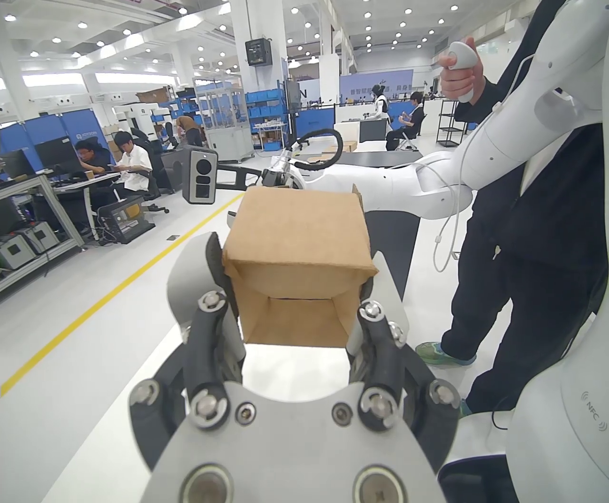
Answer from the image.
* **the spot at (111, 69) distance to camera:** 5.03 m.
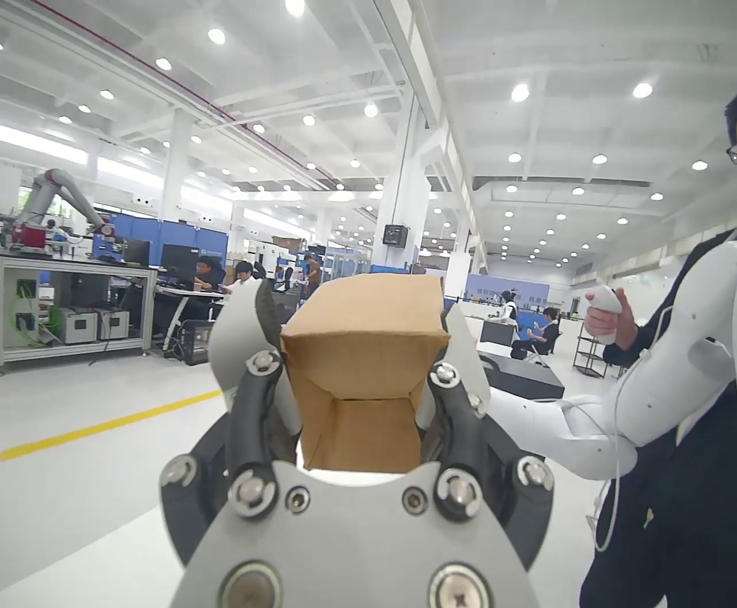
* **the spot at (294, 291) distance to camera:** 5.09 m.
